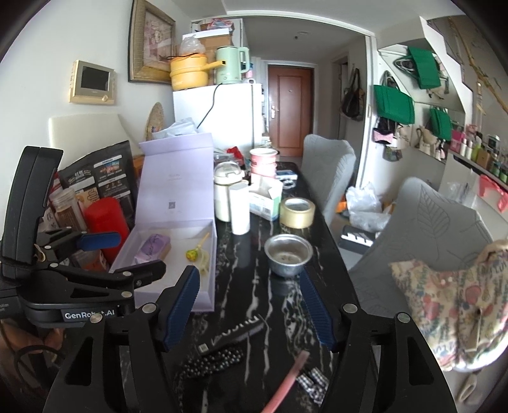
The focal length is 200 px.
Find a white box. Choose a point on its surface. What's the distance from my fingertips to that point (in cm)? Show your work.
Where the fingertips would meet: pixel (251, 270), depth ≈ 12.9 cm
White box: pixel (265, 190), depth ≈ 56.8 cm
Forward = object depth − fingertip depth = 56.8 − 12.9 = 43.9 cm
Right of the fingertips ≈ 4.5 cm
Down from the fingertips ≈ -11.5 cm
Total distance = √(forward² + right² + down²) = √(43.9² + 4.5² + (-11.5)²) = 45.6 cm
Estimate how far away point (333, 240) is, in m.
0.492
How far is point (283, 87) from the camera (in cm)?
316.2
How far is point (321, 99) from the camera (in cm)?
286.4
